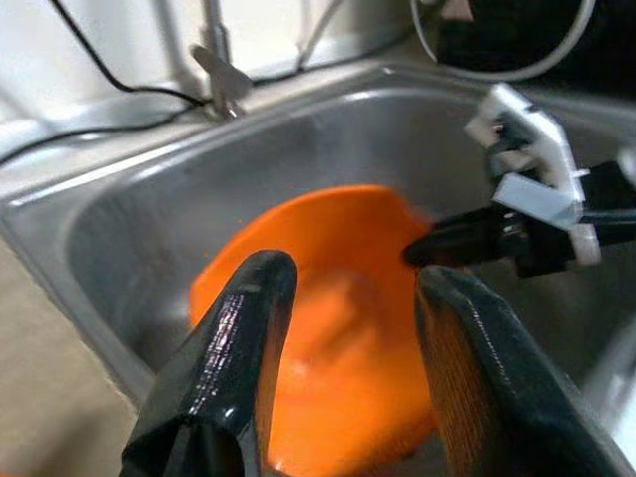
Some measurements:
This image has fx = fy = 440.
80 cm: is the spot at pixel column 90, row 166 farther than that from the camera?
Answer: No
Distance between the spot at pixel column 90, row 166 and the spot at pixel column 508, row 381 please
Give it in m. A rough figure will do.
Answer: Around 0.41 m
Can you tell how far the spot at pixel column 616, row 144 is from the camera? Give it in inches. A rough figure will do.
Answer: Around 17 in
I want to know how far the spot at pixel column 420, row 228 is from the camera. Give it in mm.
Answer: Around 324 mm
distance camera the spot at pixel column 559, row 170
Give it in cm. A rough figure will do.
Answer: Around 24 cm
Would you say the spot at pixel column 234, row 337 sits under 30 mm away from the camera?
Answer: No
